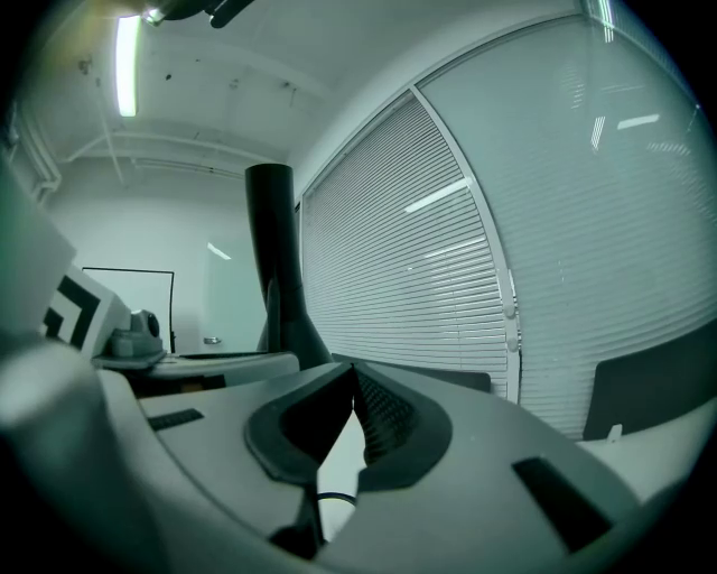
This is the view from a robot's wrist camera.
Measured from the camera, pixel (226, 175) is 181.1 cm away.
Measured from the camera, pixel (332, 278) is 102.7 cm away.
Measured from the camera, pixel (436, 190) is 56.6 cm away.
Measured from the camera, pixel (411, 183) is 64.5 cm away.
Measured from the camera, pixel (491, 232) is 42.3 cm away.
